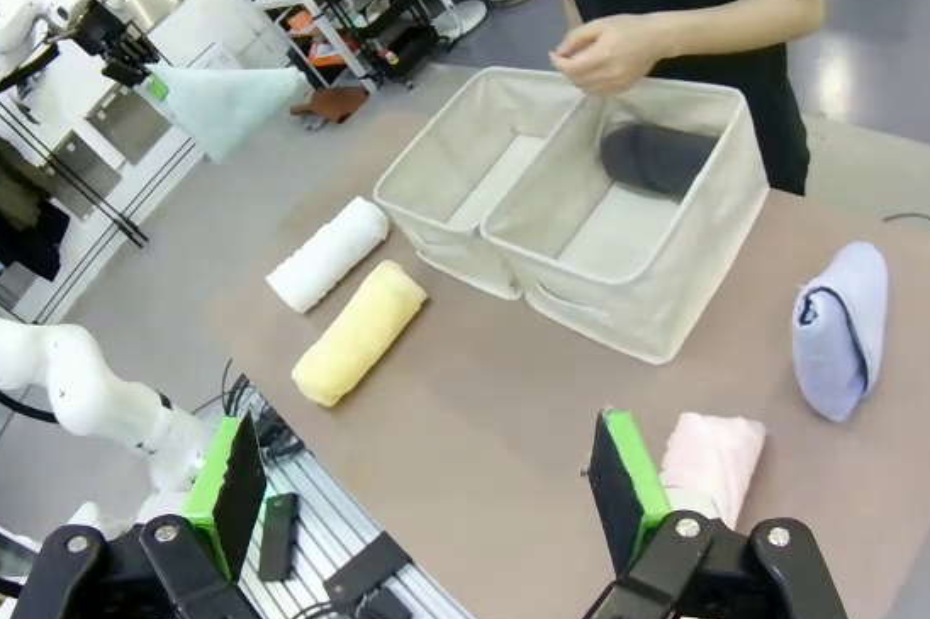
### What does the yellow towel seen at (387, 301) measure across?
~80 millimeters

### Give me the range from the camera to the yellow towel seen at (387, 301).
~827 millimeters

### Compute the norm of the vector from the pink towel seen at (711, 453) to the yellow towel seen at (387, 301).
~473 millimeters

